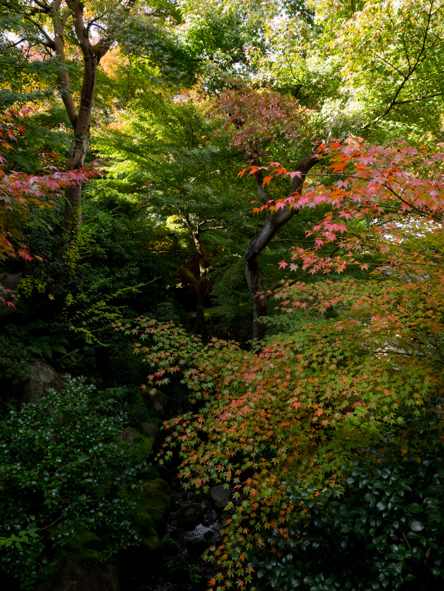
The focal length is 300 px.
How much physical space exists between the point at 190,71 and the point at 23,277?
7.59 m

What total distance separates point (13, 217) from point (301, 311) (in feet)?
19.0

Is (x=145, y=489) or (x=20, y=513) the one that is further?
(x=145, y=489)

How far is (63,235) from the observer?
271 inches

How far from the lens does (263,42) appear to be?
824cm

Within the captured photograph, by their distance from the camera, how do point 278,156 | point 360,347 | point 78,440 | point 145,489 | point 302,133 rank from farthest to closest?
1. point 278,156
2. point 302,133
3. point 145,489
4. point 360,347
5. point 78,440

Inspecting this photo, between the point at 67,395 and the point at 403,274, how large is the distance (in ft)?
15.8

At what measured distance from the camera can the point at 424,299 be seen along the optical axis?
3.83 m

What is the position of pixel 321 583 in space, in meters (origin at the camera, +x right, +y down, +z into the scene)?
(0.84, 2.44, 2.56)

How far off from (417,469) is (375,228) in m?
2.97

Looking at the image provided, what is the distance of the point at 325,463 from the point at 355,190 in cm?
337

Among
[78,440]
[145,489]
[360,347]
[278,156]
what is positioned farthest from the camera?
[278,156]

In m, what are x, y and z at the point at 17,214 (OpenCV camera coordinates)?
(-3.08, -1.21, 4.55)

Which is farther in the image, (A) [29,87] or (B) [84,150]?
(A) [29,87]

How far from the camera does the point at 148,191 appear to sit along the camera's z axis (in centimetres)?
959

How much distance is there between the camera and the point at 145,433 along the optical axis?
679 cm

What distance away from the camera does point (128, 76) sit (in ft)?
34.0

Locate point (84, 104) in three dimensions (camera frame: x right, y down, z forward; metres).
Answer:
(-3.36, -4.67, 7.38)

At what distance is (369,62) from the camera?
230 inches

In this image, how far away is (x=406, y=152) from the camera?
3826mm

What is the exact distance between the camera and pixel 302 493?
2.95 meters

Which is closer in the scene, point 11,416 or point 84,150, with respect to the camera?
point 11,416

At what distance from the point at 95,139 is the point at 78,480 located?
9.38m
